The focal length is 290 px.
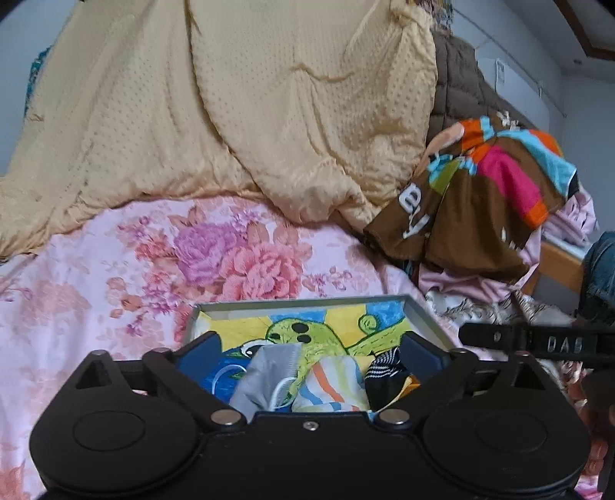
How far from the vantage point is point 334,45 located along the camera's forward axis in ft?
2.357

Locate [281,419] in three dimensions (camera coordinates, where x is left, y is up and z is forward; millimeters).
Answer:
(7, -36, 60)

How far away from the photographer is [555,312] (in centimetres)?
35.7

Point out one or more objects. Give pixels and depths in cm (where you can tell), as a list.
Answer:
- wooden bed rail [561, 262]
- floral bedsheet [115, 277]: 36.6 cm
- pastel striped sock [331, 385]
- black-and-white striped sock [384, 369]: 29.9 cm
- shallow grey tray [427, 317]: 43.2 cm
- grey face mask [265, 373]: 23.5 cm

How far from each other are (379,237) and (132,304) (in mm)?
434

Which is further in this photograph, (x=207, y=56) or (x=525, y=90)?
(x=525, y=90)

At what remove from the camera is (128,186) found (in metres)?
0.455

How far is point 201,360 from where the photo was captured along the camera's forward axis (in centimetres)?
11.9

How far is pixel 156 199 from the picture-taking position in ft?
1.615

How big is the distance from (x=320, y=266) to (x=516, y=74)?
66.51 inches

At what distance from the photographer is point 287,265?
0.509 m

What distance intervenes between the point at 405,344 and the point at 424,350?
0.065 ft

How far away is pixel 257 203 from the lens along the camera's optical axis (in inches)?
22.43

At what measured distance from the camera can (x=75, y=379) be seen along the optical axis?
64 millimetres

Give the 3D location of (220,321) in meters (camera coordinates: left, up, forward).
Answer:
(0.137, -0.084, 0.414)

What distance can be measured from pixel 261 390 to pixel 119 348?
8.20 inches

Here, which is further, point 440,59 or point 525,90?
point 525,90
